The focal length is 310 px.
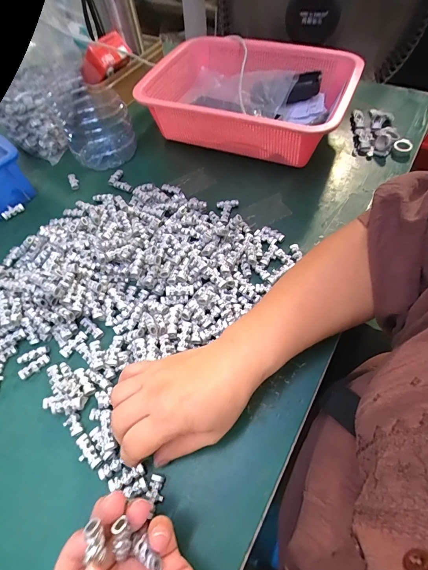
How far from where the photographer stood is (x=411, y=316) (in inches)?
10.57

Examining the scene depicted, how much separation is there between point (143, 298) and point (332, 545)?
27.0 cm

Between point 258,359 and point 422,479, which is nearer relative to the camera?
point 422,479

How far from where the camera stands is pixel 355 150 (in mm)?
477

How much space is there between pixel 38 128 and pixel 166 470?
51.7 centimetres

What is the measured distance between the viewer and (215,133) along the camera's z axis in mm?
451

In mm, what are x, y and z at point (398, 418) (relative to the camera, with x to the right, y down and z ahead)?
(117, 85, 199)

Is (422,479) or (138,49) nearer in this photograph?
(422,479)

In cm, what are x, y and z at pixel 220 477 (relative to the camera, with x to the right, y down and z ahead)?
(0.6, 16.0, 26.1)

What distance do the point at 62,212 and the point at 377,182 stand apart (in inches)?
17.41

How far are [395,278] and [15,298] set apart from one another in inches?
14.87

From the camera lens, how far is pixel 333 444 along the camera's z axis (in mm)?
275

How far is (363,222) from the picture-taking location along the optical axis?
295mm

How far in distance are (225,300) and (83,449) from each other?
19.0cm

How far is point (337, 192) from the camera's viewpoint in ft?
1.41

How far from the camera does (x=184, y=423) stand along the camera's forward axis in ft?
0.72

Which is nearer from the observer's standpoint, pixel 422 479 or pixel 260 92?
pixel 422 479

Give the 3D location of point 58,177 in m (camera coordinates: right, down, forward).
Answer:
(-0.243, -0.168, 0.491)

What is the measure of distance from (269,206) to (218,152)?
0.14 meters

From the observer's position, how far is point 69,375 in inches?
12.20

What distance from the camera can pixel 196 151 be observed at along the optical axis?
19.81 inches

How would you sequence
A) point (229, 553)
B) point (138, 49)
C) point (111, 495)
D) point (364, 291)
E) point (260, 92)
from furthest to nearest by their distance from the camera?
1. point (138, 49)
2. point (260, 92)
3. point (364, 291)
4. point (229, 553)
5. point (111, 495)

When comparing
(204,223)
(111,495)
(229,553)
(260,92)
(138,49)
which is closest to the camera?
(111,495)
